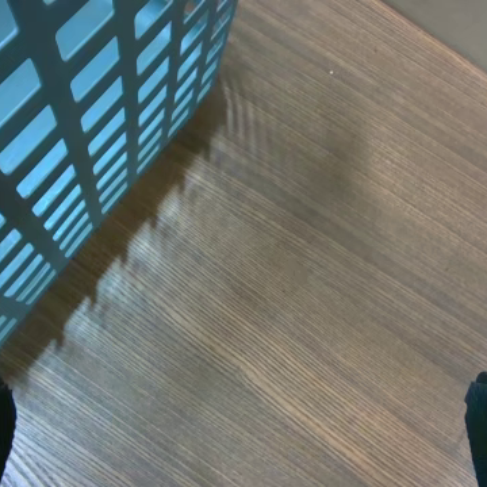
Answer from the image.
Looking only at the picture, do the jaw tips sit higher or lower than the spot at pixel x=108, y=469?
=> Higher.
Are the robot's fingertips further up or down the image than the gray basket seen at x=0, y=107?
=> Down.
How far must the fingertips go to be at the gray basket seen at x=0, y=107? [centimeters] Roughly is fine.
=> 10 cm.
